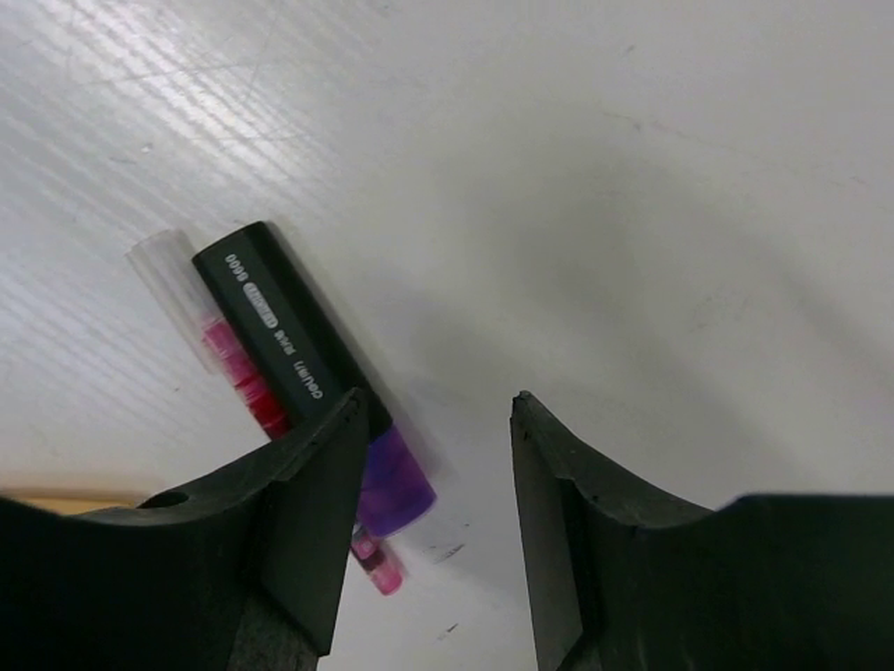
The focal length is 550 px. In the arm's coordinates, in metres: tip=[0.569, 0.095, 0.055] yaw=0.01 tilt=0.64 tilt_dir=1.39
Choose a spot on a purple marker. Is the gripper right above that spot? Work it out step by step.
Purple marker: pixel (296, 348)
Spot straight below the gripper: (428, 368)
Offset right in the picture ~ -0.039 m
Offset up in the picture ~ 0.012 m
Picture right, in the arm's axes = (cos(yaw), sin(yaw)) = (cos(0.01), sin(0.01)) = (1.000, 0.010)
Picture up, in the arm's axes = (-sin(yaw), cos(yaw)) = (-0.010, 1.000)
Move = offset right * picture right + offset up * picture up = -0.039 * (1.000, 0.010) + 0.012 * (-0.010, 1.000) = (-0.039, 0.012) m
Goal = tip + move = (0.569, 0.095) + (-0.039, 0.012) = (0.530, 0.107) m
Distance to move = sqrt((-0.039)**2 + 0.012**2) = 0.041 m
Lined up (within 0.02 m)? 0.041 >= 0.02, so no
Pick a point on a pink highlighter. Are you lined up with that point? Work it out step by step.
Pink highlighter: pixel (159, 259)
Spot straight below the gripper: (428, 368)
Offset right in the picture ~ -0.079 m
Offset up in the picture ~ 0.037 m
Picture right, in the arm's axes = (cos(yaw), sin(yaw)) = (cos(0.01), sin(0.01)) = (1.000, 0.010)
Picture up, in the arm's axes = (-sin(yaw), cos(yaw)) = (-0.010, 1.000)
Move = offset right * picture right + offset up * picture up = -0.079 * (1.000, 0.010) + 0.037 * (-0.010, 1.000) = (-0.079, 0.036) m
Goal = tip + move = (0.569, 0.095) + (-0.079, 0.036) = (0.490, 0.131) m
Distance to move = sqrt((-0.079)**2 + 0.036**2) = 0.087 m
Lined up (within 0.02 m)? 0.087 >= 0.02, so no
